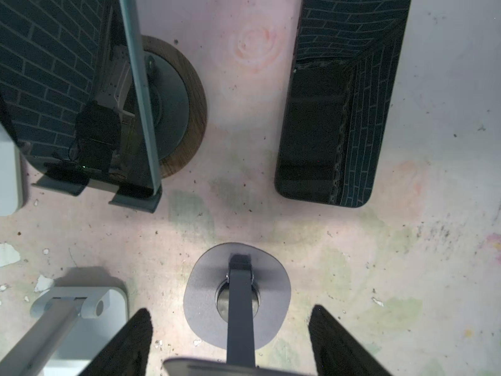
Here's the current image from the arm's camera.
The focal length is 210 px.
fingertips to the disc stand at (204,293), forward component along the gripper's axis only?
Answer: 0.057m
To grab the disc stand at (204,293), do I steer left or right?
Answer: Left
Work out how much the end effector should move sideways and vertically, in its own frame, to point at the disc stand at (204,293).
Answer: Left by 0.017m, then down by 0.055m
